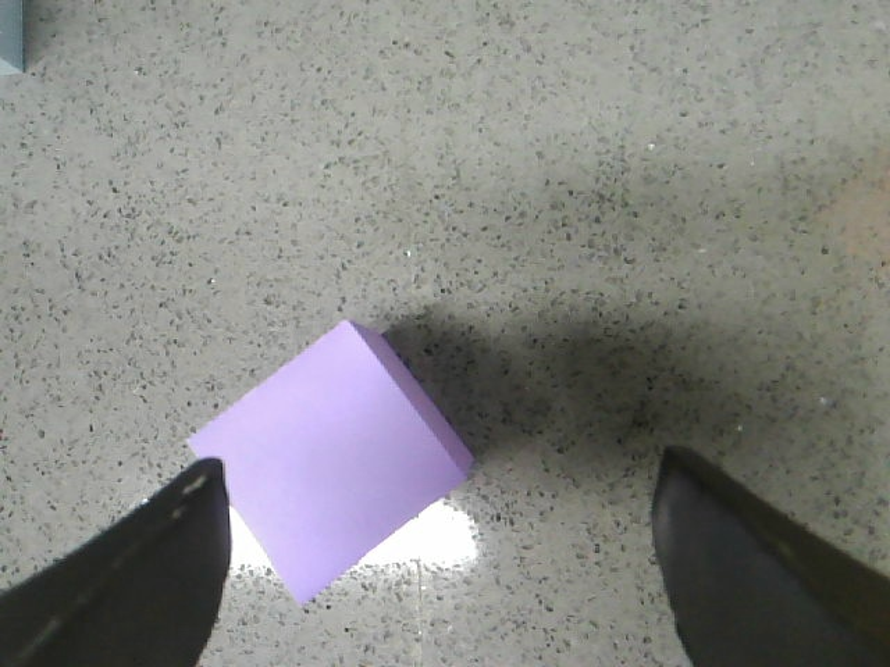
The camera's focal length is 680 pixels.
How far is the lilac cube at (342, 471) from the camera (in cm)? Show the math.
Actual size ≈ 5.7 cm
Opposite edges: (271, 377), (390, 534)
Apparent size = √((390 − 271)² + (534 − 377)²) = 197 px
Distance from the camera = focal length × actual size ÷ apparent size = 680 × 5.7 ÷ 197 = 19.7 cm
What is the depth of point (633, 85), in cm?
26.6
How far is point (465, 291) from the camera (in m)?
0.263
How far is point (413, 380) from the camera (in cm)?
25.0
